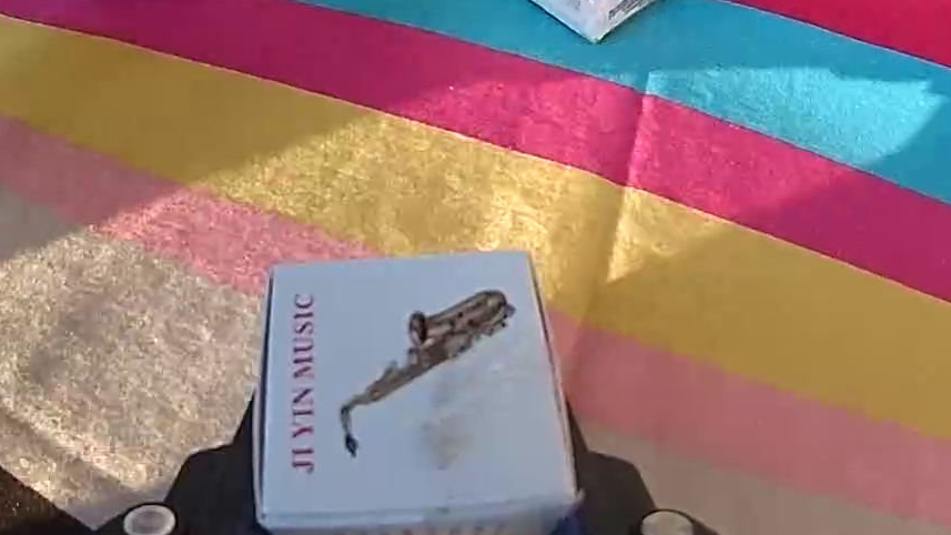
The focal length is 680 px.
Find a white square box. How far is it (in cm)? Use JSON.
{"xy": [412, 430], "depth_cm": 8.5}
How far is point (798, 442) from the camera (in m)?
0.123
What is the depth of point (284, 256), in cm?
15.1
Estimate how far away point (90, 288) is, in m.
0.143
